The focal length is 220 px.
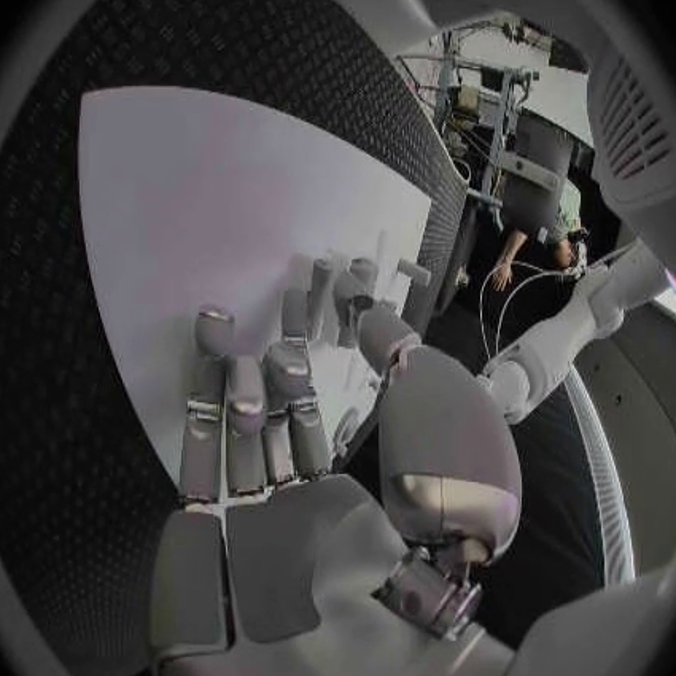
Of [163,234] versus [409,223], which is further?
[409,223]

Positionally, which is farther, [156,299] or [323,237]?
[323,237]

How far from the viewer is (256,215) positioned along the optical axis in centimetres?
10.4

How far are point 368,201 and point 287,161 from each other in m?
0.092

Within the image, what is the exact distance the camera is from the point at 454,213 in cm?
48.8

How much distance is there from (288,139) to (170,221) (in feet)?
0.234

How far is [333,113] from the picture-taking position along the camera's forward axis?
11.6cm

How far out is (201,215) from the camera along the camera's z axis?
0.263 ft

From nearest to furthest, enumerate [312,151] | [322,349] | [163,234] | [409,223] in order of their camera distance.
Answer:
[163,234] < [312,151] < [322,349] < [409,223]

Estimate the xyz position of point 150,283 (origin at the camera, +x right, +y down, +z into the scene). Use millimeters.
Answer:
(-82, -20, 71)

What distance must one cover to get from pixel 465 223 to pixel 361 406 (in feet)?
4.080

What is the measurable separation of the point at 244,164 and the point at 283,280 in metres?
0.064

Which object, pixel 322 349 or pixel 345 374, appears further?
pixel 345 374

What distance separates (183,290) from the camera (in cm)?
8.6

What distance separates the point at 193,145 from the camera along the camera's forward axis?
64 millimetres

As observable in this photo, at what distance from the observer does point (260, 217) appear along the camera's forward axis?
0.106 metres

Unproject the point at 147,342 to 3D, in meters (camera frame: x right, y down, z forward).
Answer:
(-0.090, 0.000, 0.077)

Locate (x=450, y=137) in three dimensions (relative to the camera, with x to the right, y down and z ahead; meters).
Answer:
(0.660, -0.947, 0.955)

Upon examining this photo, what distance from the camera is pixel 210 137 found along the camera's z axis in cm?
6.9

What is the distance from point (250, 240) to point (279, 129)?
0.170 ft

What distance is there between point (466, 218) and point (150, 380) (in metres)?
1.500

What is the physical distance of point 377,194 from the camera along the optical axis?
185 mm

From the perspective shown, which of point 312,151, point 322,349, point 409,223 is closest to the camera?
point 312,151
